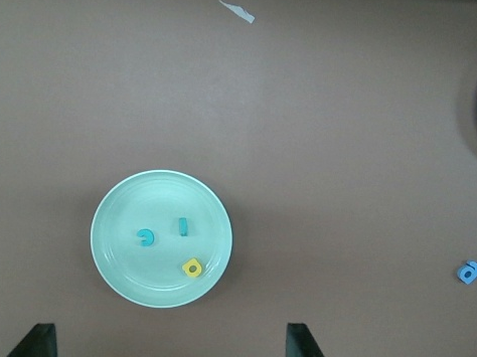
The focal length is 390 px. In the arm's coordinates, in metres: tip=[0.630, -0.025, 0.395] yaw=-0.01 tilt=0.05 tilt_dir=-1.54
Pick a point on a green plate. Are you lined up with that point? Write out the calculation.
Green plate: pixel (152, 200)
Spot straight below the gripper: (189, 189)
Offset right in the image ≈ -0.053 m
Offset up in the image ≈ -0.016 m
Image right, in the arm's axes = (cos(yaw), sin(yaw)) = (cos(-0.01), sin(-0.01)) = (1.000, -0.010)
Image up, in the arm's axes = (-sin(yaw), cos(yaw)) = (0.010, 1.000)
Move = offset right × image right + offset up × image up = -0.053 × (1.000, -0.010) + (-0.016) × (0.010, 1.000) = (-0.053, -0.015) m
New position = tip + move = (0.630, -0.025) + (-0.053, -0.015) = (0.577, -0.040) m
Length of the move = √((-0.053)² + (-0.015)²) = 0.055 m
Lined up (within 0.02 m)? 0.055 ≥ 0.02, so no
